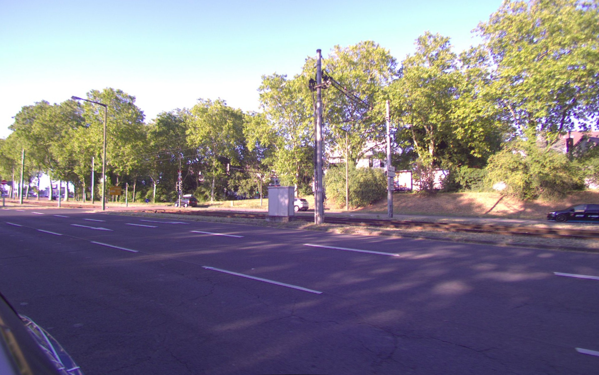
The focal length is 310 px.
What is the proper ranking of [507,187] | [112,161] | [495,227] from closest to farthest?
[495,227] < [507,187] < [112,161]

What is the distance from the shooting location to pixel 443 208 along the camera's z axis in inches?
1346

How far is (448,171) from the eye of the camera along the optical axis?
1609 inches

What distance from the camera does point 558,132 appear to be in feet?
110

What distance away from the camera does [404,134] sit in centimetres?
4757

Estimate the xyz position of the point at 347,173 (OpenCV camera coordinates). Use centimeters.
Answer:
(657, -154, 3881)

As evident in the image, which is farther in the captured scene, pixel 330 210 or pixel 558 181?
pixel 330 210

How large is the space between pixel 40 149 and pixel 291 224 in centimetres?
7026

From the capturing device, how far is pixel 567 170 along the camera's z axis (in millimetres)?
31231

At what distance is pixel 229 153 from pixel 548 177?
4883 centimetres

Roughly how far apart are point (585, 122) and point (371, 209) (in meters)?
23.2

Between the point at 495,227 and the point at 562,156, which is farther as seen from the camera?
the point at 562,156

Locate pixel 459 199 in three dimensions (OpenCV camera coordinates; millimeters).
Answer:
(18662, 1396, 35346)

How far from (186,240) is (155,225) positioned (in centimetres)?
736

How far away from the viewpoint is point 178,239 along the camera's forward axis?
37.2 ft

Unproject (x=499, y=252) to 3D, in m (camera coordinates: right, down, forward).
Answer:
(5.68, 1.77, 8.66)

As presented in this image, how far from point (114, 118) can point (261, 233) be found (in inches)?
1965

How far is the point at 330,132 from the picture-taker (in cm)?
4848

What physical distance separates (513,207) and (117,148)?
56.2 m

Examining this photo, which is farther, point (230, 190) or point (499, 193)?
point (230, 190)

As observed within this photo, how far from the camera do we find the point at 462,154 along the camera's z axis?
147 feet

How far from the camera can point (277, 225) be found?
15244 mm

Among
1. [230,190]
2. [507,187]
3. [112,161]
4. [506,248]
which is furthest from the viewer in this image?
[230,190]
